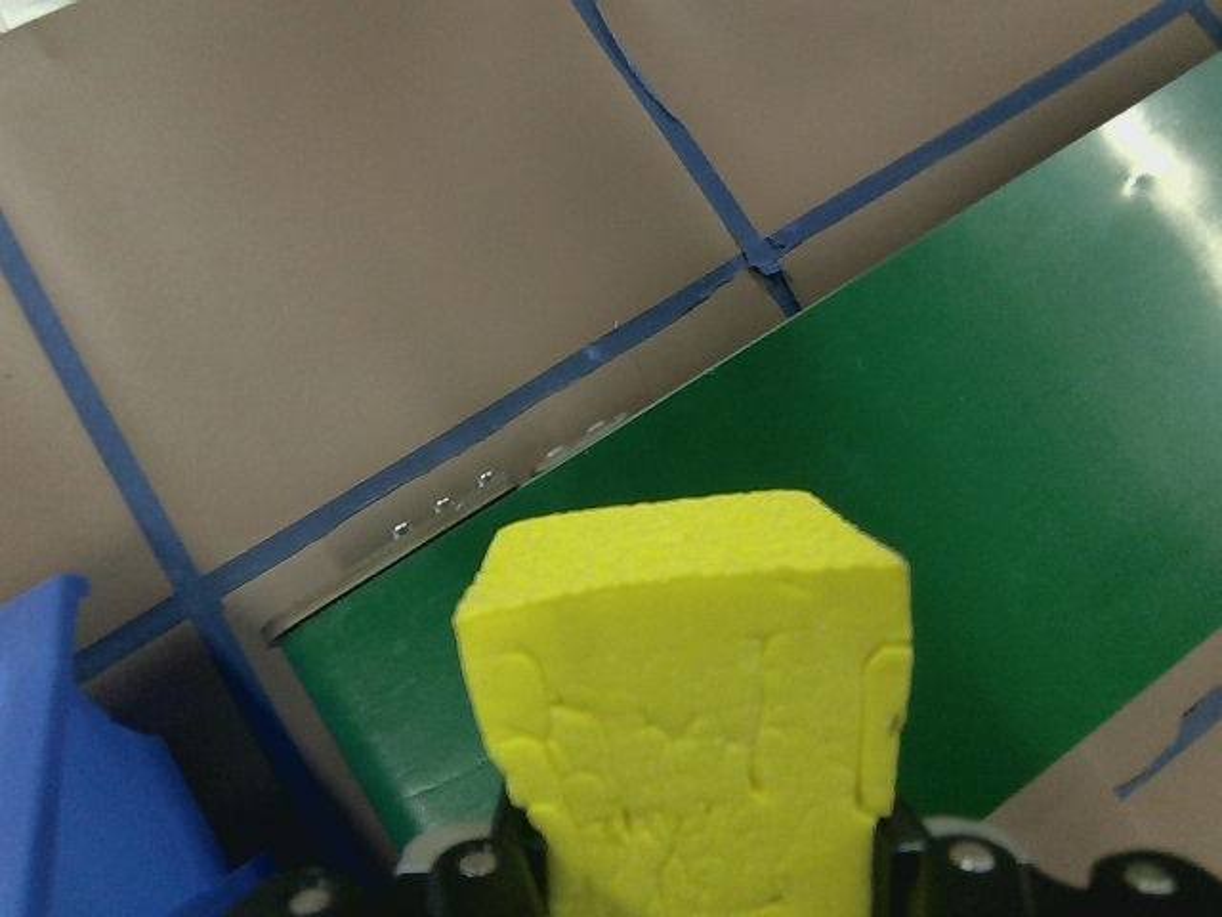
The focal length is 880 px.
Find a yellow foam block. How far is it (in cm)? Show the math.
Location: (684, 667)
Edges: (474, 703), (904, 703)
Span in the image = 904 - 474 = 430 px
True span ≈ 6.1 cm
Distance from the camera = focal length * true span / span in the image = 880 * 6.1 / 430 = 12.5 cm
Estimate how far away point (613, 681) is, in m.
0.126
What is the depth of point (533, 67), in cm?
36.3
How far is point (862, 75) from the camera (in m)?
0.372
